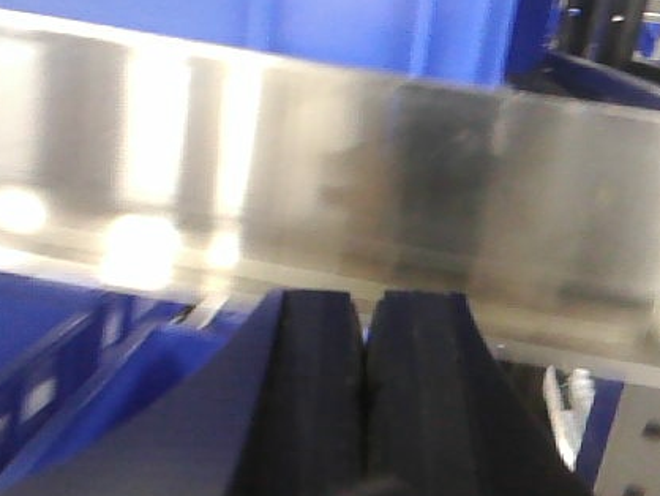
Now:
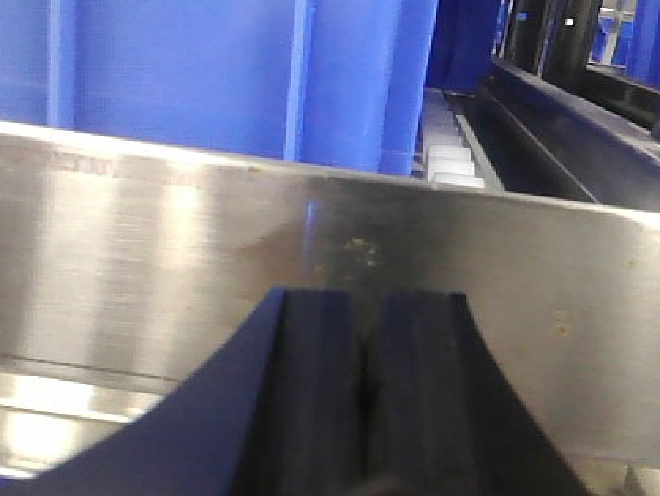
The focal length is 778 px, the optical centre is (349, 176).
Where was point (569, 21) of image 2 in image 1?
[617, 17]
